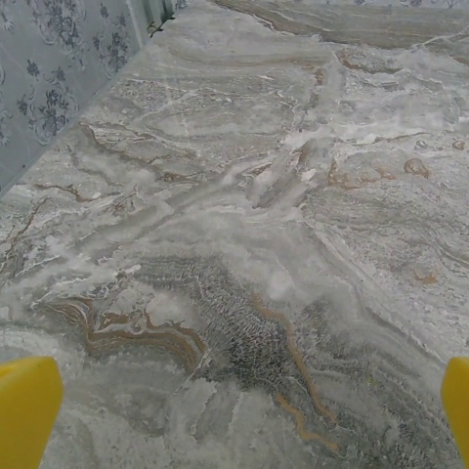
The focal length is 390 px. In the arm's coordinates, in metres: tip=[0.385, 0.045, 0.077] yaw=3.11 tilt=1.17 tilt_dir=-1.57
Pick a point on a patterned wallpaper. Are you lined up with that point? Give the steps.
Patterned wallpaper: pixel (15, 65)
Spot straight below the gripper: (261, 440)
Gap right in the picture ≈ -0.189 m
Gap up in the picture ≈ 0.264 m
Picture right, in the arm's axes = (cos(yaw), sin(yaw)) = (cos(3.11), sin(3.11)) = (-1.000, 0.032)
Picture up, in the arm's axes = (-sin(yaw), cos(yaw)) = (-0.032, -1.000)
Move = gap right × picture right + gap up × picture up = -0.189 × (-1.000, 0.032) + 0.264 × (-0.032, -1.000) = (0.181, -0.270) m
Target = tip + move = (0.385, 0.045) + (0.181, -0.270) = (0.566, -0.225) m
Length of the move = √(0.181² + (-0.270)²) = 0.325 m
Lined up (within 0.02 m)? 0.325 ≥ 0.02, so no
